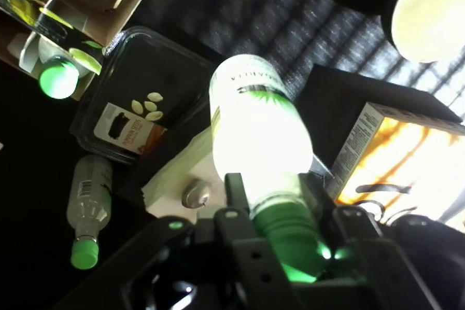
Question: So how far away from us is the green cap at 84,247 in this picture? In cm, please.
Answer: 38.5 cm, roughly.

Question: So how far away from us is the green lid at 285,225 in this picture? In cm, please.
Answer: 13.0 cm, roughly.

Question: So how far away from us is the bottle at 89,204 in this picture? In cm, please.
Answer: 43.7 cm, roughly.

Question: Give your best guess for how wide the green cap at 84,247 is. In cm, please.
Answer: 2.5 cm or so.

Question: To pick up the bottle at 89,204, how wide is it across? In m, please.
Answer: Roughly 0.048 m.

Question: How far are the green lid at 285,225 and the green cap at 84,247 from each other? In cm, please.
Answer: Around 30.3 cm.

